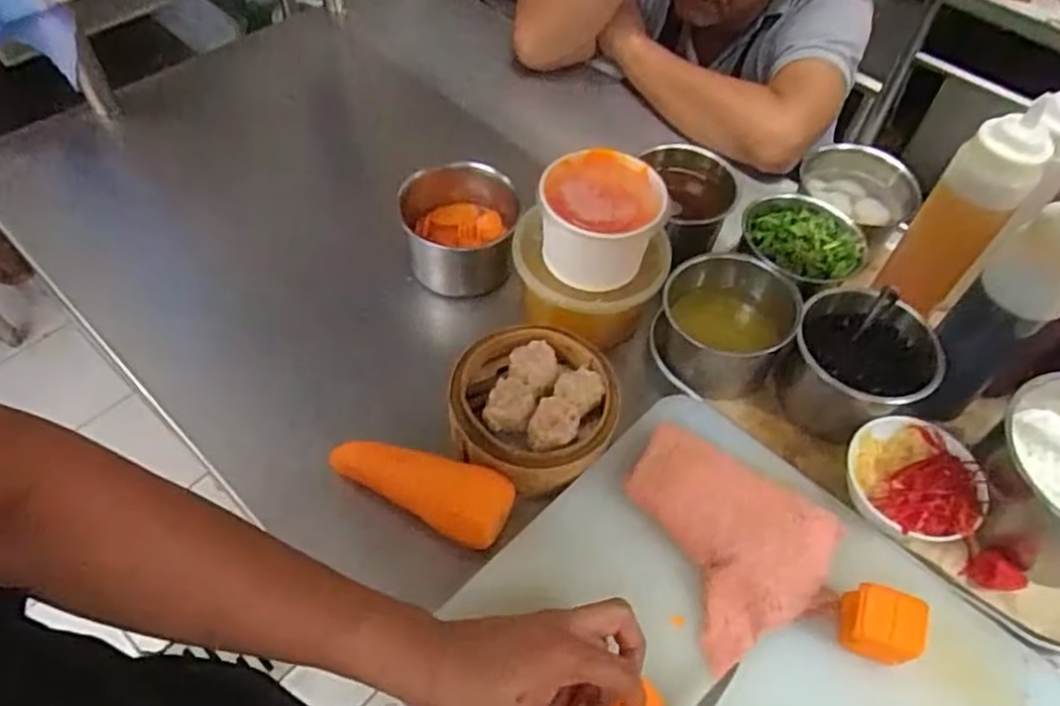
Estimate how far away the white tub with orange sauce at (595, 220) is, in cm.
63.6
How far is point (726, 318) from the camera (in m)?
0.627
